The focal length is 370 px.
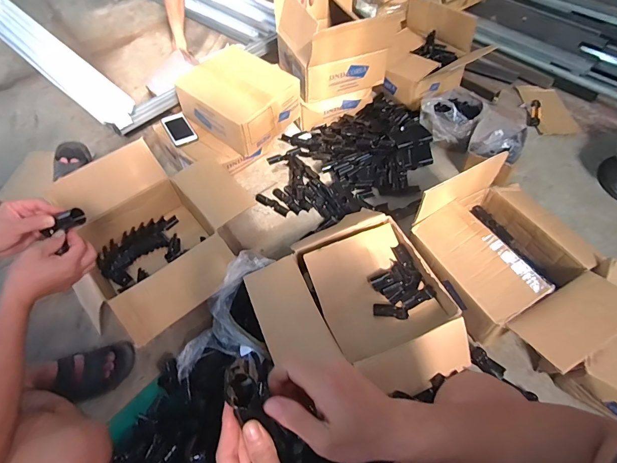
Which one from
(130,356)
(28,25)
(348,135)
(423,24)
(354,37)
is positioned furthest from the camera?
(28,25)

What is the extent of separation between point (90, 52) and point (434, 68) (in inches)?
63.53

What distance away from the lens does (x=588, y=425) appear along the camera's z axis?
0.36 metres

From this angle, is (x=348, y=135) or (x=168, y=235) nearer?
(x=168, y=235)

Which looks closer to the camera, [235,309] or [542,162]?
[235,309]

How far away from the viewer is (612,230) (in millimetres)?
1016

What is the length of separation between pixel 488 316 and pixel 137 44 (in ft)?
6.27

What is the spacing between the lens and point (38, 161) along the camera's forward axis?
4.501 feet

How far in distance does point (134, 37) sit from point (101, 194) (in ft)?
4.16

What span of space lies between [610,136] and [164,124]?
1.54 metres

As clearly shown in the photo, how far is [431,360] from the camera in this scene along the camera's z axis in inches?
31.49

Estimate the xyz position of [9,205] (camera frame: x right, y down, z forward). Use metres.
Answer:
(-0.531, -0.046, 0.666)

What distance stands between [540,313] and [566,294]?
3.01 inches

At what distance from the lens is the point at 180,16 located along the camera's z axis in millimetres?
1581

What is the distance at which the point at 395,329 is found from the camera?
2.800 ft

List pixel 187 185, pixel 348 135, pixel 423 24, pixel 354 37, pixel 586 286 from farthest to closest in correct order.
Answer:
1. pixel 423 24
2. pixel 348 135
3. pixel 354 37
4. pixel 187 185
5. pixel 586 286

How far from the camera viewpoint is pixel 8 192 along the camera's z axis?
4.080 feet

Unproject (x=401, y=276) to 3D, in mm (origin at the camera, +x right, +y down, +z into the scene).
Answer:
(229, 111, 912)

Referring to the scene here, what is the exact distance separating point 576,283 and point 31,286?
1053 mm

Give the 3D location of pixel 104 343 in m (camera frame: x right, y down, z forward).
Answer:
(-0.530, 0.293, 0.972)

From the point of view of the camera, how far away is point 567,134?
128.8 cm

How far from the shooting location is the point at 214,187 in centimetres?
105.8

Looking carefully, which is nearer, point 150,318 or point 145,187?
point 150,318
